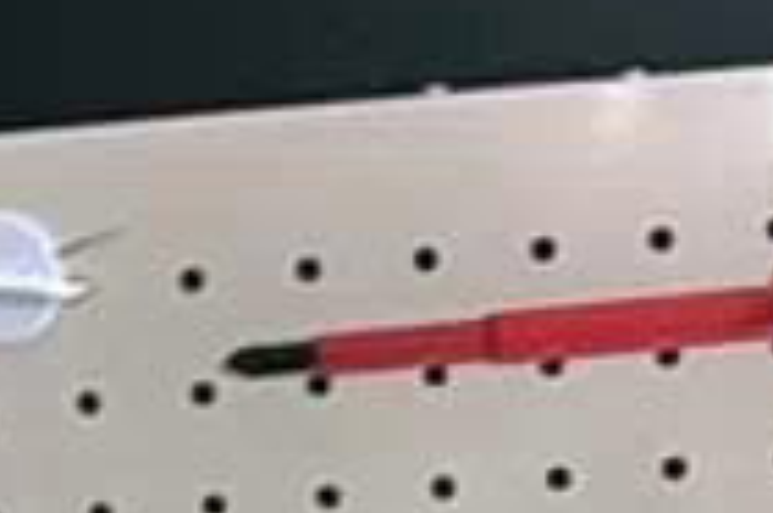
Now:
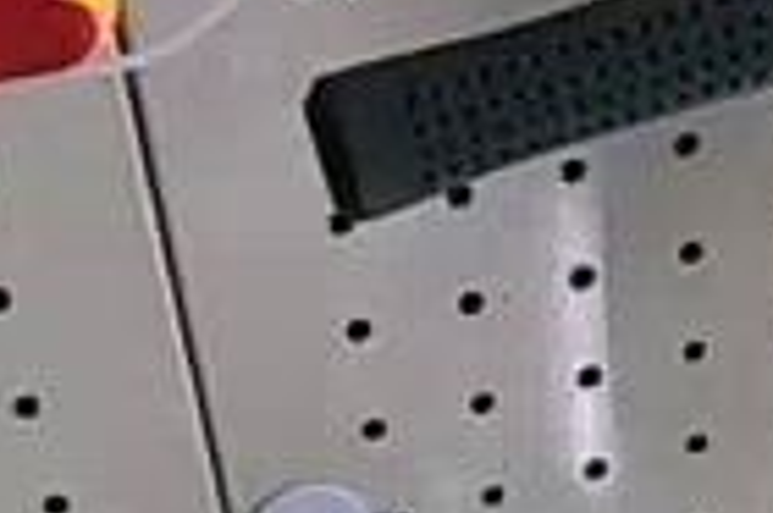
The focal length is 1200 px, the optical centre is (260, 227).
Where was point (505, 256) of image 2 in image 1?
out of view
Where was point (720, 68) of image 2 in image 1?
out of view
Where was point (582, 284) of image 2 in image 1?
out of view
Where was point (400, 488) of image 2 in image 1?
out of view
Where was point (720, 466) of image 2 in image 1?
out of view
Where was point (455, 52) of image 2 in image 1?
out of view
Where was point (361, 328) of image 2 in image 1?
out of view
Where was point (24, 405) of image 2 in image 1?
out of view
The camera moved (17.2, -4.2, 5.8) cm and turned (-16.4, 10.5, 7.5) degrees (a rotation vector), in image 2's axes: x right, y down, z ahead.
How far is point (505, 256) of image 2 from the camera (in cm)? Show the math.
Match in image 1: out of view, so can't triangulate
Depth ≈ 29.6 cm
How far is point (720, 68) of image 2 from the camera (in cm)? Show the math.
Match in image 1: out of view, so can't triangulate
Depth ≈ 19.5 cm
